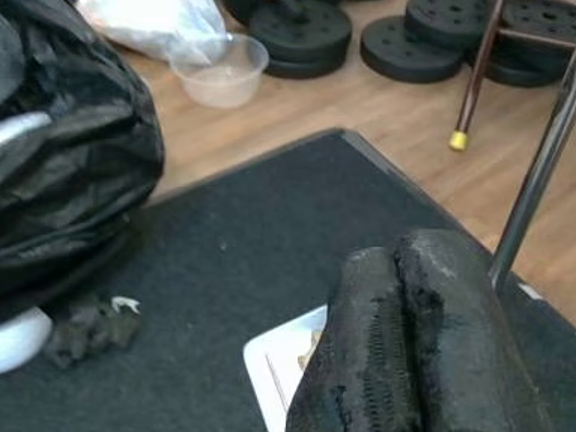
Is it the case that point (152, 24) lies farther from the camera than point (116, 390)?
(A) Yes
(B) No
=> A
Compare the depth of point (125, 175) and point (269, 97); which is closer to the camera?
(A) point (125, 175)
(B) point (269, 97)
=> A
how far away is point (182, 349) from the camera in this shot
(A) 187.2 centimeters
(B) 73.0 centimeters
(C) 116.9 centimeters
(D) 299.7 centimeters
=> B
Give me the range from the camera to point (166, 331).
(A) 74.8 centimeters
(B) 44.0 centimeters
(C) 25.9 centimeters
=> A
